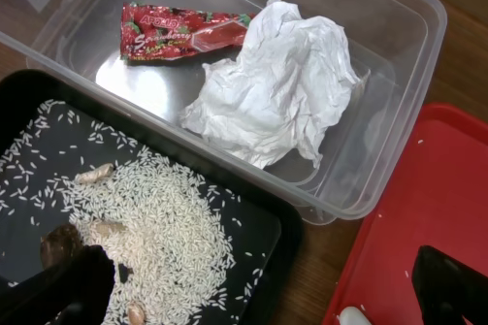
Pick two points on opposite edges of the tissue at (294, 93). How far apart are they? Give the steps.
Real size ≈ 12.2 cm
Edge pixels: (223, 59), (339, 115)
Size in the image = sqrt((339 - 223)^2 + (115 - 59)^2) = 129 px
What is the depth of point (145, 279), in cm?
26.4
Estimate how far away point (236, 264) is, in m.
0.277
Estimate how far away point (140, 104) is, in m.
0.295
